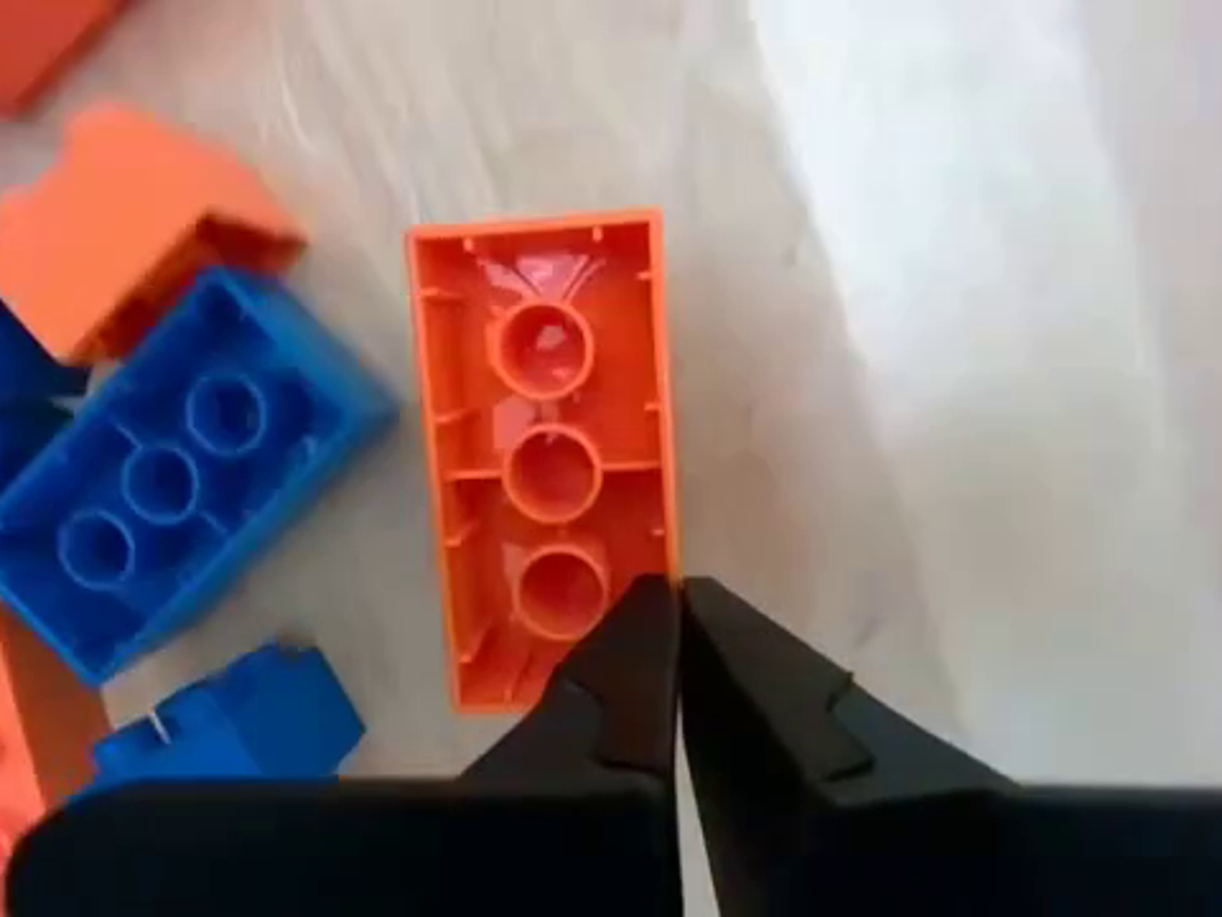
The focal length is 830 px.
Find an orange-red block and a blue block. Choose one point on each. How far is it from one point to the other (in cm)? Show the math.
Orange-red block: pixel (148, 207), depth ~ 11.4 cm
Blue block: pixel (238, 408), depth ~ 12.7 cm
Gap in the image plane ~ 2.8 cm
Depth gap = 12.7 - 11.4 = 1.3 cm
Total distance = sqrt(gap in the image plane**2 + depth gap**2) = sqrt(2.8**2 + 1.3**2) = 3.1 cm
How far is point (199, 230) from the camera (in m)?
0.119
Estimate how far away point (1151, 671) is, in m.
0.141
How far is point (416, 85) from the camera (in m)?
0.138
